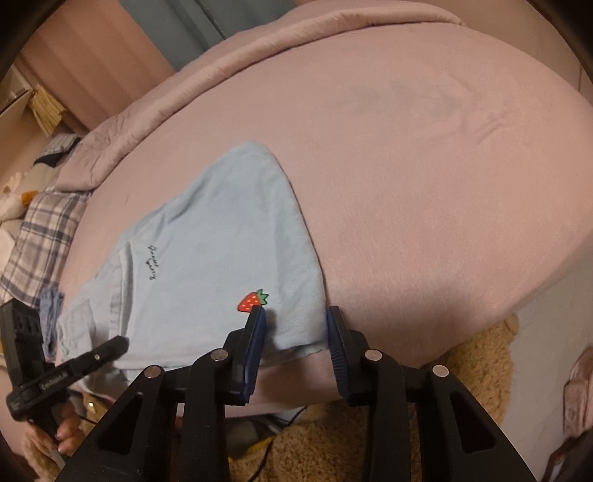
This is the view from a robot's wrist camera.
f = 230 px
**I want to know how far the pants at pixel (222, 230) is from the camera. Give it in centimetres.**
Estimated at 17.4 cm.

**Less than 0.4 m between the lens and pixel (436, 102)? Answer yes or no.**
yes

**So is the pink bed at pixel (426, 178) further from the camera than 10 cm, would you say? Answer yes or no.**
yes

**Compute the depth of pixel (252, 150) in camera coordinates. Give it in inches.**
That's 7.8 in.

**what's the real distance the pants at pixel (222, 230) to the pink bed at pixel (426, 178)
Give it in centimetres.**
About 15.8 cm apart.

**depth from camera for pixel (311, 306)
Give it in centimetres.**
Roughly 11.9 cm.

